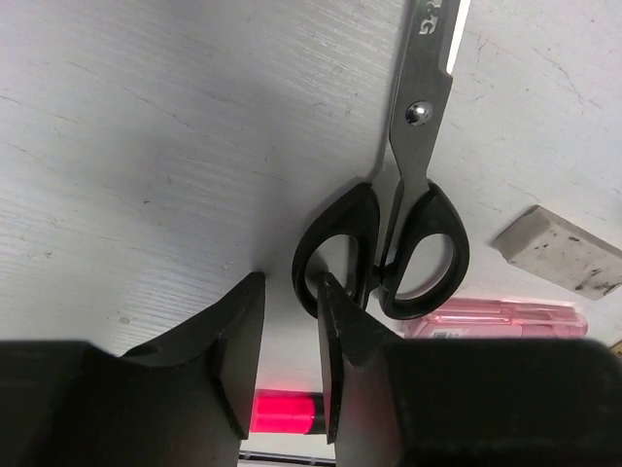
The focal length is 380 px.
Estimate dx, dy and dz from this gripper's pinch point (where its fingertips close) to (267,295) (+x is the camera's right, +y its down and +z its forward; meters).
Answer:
(-0.009, 0.007, 0.007)

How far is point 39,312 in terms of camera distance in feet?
0.51

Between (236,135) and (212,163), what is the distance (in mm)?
12

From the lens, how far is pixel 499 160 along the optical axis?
0.390ft

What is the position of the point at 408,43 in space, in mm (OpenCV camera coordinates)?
(26, -47, 92)

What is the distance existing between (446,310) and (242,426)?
10.0 centimetres

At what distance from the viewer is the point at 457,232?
0.13 meters

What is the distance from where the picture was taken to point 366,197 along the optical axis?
119 mm

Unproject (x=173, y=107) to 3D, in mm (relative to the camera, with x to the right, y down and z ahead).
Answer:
(-35, -35, 102)

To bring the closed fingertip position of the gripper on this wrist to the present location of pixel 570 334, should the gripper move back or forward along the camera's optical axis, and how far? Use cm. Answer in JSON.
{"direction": "forward", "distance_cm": 2.5}

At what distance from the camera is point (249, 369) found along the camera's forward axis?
10.7 cm

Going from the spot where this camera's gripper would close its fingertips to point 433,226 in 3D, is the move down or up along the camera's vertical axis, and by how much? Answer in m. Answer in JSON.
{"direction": "up", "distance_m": 0.020}

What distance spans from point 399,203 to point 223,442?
0.08 metres

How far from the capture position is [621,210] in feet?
0.45

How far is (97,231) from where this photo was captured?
0.13m

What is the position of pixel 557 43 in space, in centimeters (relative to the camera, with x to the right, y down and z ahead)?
(6.5, -4.9, 9.6)

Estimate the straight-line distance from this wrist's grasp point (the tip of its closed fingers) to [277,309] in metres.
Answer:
0.02

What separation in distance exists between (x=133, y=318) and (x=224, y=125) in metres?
0.10

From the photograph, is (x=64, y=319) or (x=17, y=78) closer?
(x=17, y=78)

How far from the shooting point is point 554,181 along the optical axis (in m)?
0.13

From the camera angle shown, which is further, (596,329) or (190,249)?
(596,329)

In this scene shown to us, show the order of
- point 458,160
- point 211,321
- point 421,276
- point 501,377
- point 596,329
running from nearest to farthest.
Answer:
point 501,377 < point 211,321 < point 458,160 < point 421,276 < point 596,329

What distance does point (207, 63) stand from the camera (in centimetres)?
9.5

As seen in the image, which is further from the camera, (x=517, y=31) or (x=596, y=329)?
(x=596, y=329)

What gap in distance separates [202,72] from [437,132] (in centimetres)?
6.7

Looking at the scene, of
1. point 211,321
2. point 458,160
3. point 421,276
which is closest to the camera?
point 211,321

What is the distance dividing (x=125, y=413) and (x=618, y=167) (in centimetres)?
15.3
